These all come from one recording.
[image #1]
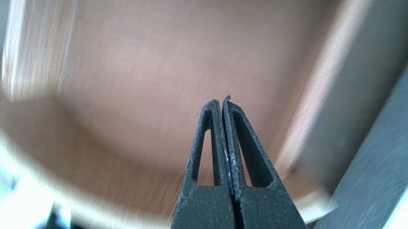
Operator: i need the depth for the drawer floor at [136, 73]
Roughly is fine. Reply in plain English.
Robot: I'd say 276 millimeters.
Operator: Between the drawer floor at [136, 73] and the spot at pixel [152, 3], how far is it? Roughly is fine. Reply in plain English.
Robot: It comes to 76 millimeters.
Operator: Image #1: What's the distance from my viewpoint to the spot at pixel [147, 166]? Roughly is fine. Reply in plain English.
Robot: Roughly 284 millimeters from the viewpoint.
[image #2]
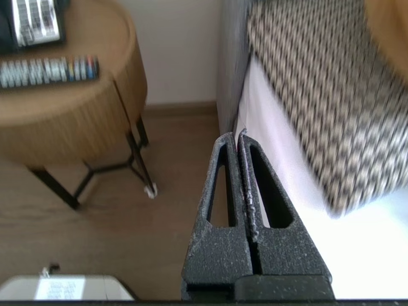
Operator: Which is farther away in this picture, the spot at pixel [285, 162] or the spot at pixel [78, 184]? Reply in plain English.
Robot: Looks like the spot at pixel [78, 184].
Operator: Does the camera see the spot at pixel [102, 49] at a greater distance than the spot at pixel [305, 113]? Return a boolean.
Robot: True
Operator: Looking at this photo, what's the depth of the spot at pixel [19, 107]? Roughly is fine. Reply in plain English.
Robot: 487 millimeters, roughly.
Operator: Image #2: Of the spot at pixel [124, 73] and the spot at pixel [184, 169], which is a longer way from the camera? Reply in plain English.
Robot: the spot at pixel [184, 169]
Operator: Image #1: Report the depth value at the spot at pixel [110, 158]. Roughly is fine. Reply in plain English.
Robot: Its depth is about 273 millimeters.
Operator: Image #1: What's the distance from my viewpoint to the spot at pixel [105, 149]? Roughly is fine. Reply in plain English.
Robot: That's 282 millimeters.
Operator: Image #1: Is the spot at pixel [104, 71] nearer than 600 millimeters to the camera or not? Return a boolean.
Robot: True
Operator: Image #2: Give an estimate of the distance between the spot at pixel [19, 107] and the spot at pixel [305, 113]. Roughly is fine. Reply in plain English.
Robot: 488 millimeters
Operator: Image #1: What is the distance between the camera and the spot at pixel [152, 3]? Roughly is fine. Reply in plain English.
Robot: I'd estimate 260 millimeters.
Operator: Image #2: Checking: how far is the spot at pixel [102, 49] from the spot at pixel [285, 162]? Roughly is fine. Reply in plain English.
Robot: That's roughly 445 millimeters.
